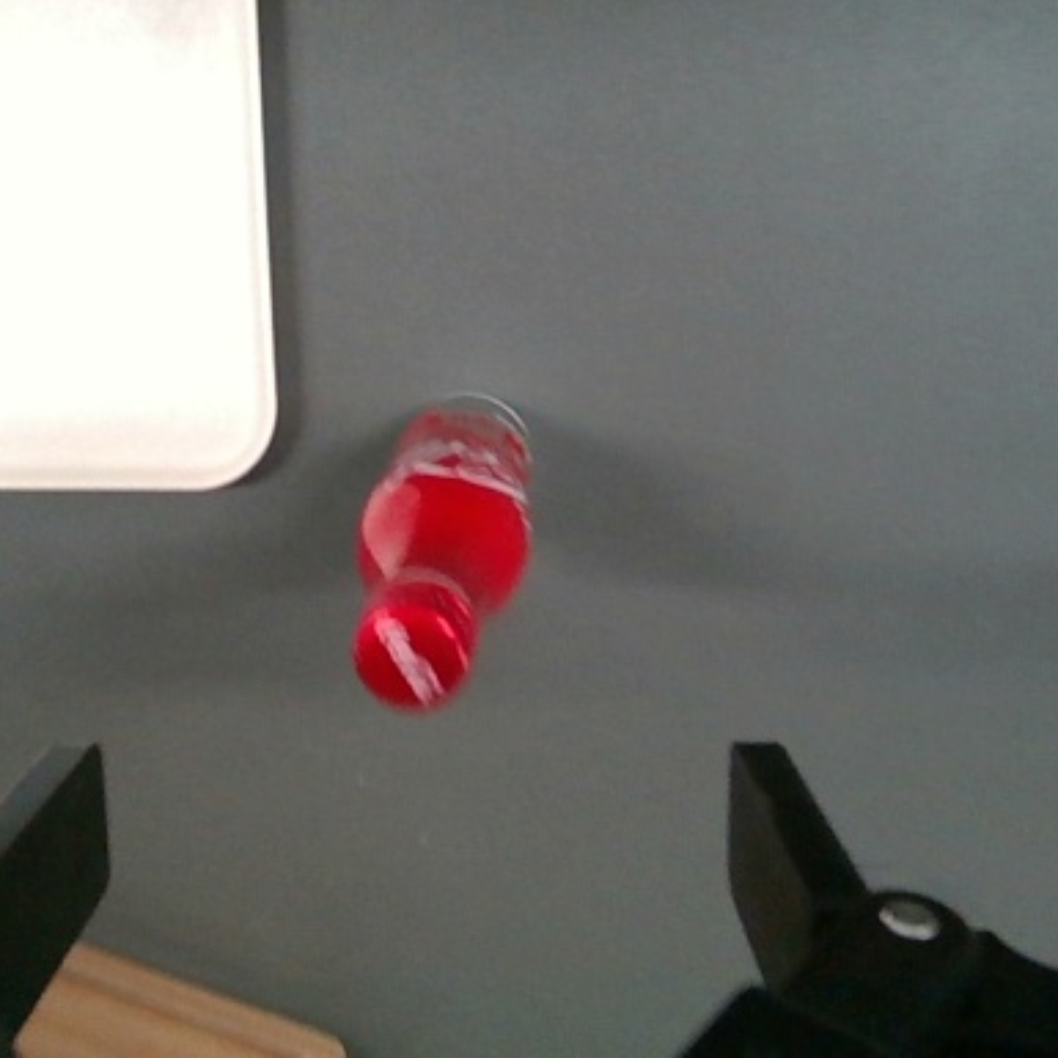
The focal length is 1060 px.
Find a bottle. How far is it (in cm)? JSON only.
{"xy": [443, 548], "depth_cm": 27.7}
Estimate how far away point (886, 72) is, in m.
0.39
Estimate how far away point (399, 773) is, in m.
0.45
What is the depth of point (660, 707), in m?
0.44
